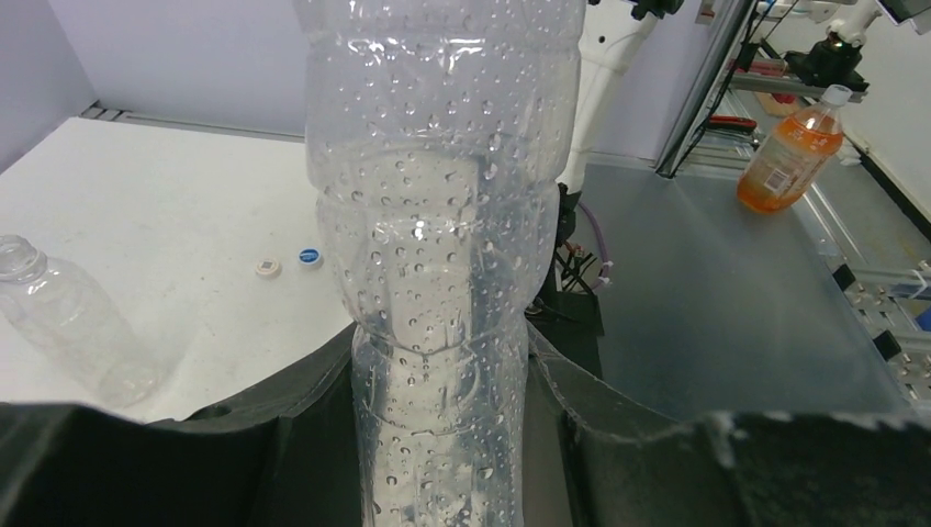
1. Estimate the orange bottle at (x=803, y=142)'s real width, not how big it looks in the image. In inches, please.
3.4 inches
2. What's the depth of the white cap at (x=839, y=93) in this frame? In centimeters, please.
69.2 centimeters
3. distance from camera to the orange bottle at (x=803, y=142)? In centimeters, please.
68.7 centimeters
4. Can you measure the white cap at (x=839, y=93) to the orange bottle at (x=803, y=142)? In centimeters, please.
9.3 centimeters
